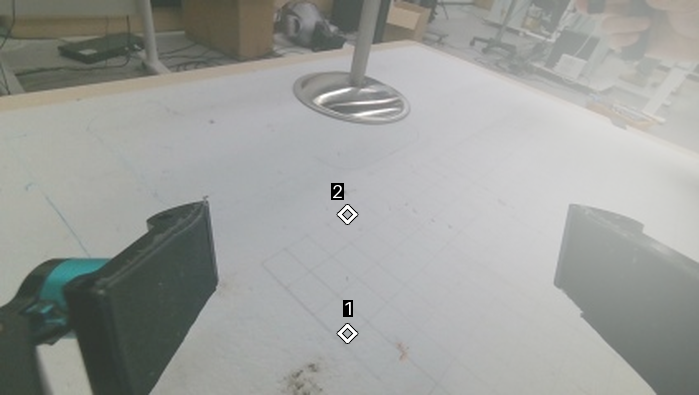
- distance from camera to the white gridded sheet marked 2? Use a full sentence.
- From the lens, the white gridded sheet marked 2 is about 0.277 meters away.
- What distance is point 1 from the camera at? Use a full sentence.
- Along the camera's viewing axis, point 1 is 0.198 meters out.
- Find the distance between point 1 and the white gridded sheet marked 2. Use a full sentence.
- Point 1 and the white gridded sheet marked 2 are 0.101 meters apart.
